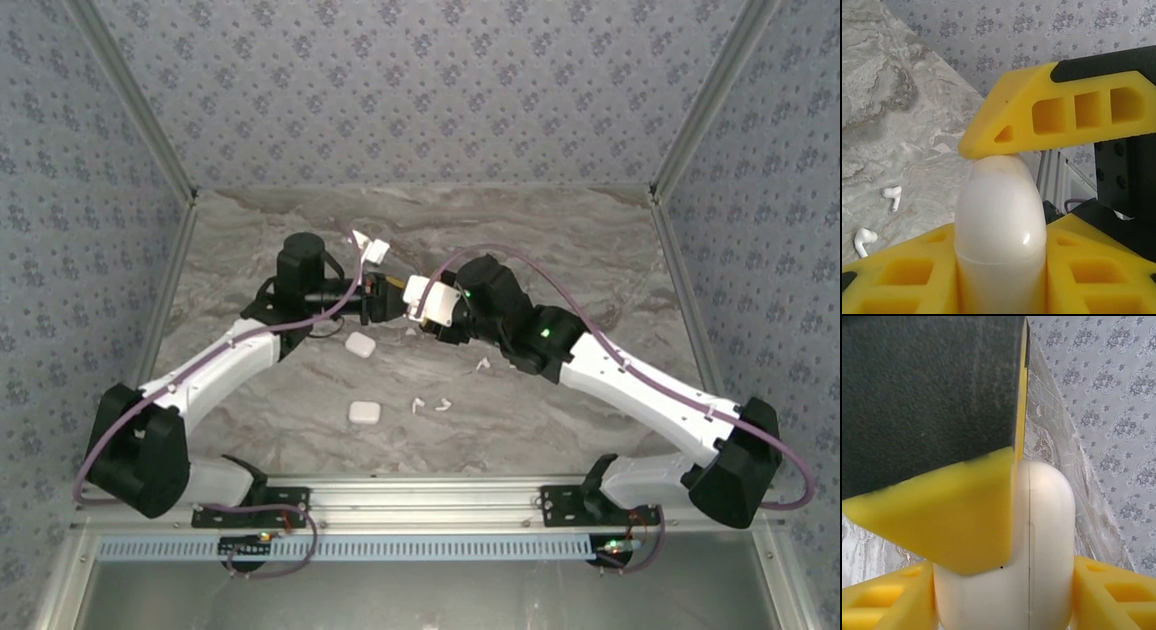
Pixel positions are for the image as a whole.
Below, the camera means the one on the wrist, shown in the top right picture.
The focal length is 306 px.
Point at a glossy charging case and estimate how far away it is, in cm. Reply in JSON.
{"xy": [1002, 232], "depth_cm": 6.5}
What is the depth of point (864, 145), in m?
0.399
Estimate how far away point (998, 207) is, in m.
0.068
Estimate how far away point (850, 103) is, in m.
0.423
